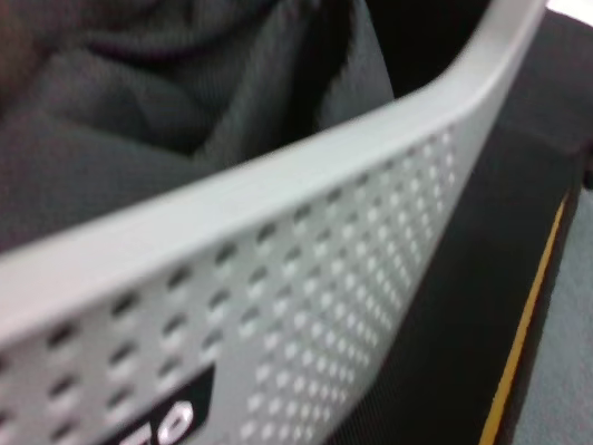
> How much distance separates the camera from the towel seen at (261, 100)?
12.4 cm.
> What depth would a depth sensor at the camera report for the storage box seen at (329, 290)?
15.4 cm.
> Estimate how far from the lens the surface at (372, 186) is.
13.9 cm.
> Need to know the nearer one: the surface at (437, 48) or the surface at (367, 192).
The surface at (367, 192).
